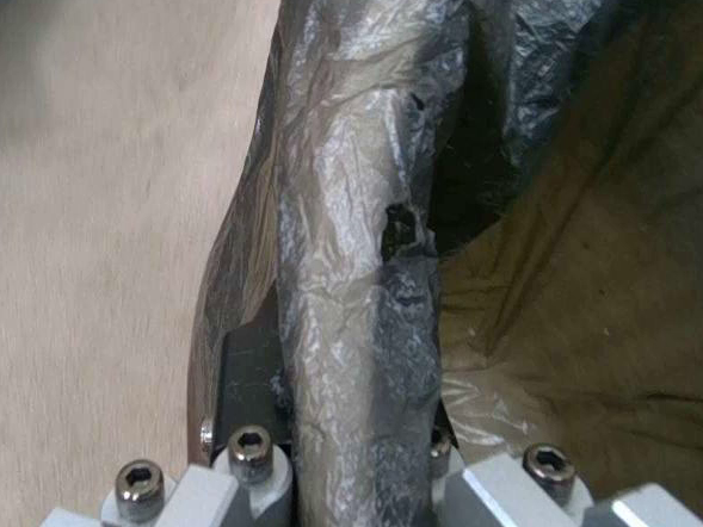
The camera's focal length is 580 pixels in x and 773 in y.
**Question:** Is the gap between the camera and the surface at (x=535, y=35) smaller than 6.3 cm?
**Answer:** No.

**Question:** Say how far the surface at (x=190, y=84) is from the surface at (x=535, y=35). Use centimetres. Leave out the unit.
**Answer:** 55.9

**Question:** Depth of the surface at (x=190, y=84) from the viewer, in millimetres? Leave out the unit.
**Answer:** 633

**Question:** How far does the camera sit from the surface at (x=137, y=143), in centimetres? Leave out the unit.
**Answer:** 57.9

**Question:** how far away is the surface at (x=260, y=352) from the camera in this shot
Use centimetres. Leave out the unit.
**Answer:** 12.7

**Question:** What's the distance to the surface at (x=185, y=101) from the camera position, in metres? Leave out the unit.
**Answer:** 0.621

